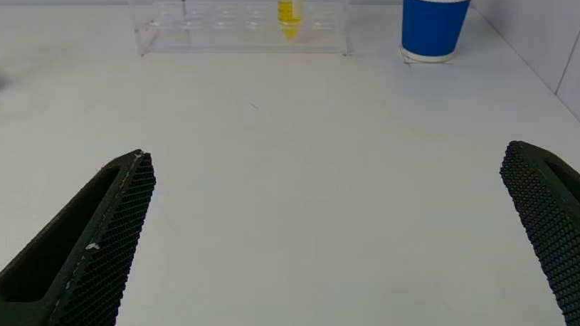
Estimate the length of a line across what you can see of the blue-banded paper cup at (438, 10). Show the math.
Actual span ≈ 6.3 cm
Edge pixels: (403, 9), (466, 12)
Span in pixels = √((466 - 403)² + (12 - 9)²) = 63 px
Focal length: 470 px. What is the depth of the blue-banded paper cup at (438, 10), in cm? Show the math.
Distance = focal length × actual span / span in pixels = 470 × 6.3 / 63 = 47.0 cm
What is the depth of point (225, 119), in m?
0.414
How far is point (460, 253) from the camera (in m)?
0.290
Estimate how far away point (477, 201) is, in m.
0.330
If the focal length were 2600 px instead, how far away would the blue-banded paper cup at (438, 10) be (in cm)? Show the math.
Distance = focal length × actual span / span in pixels = 2600 × 6.3 / 63 = 260.0 cm
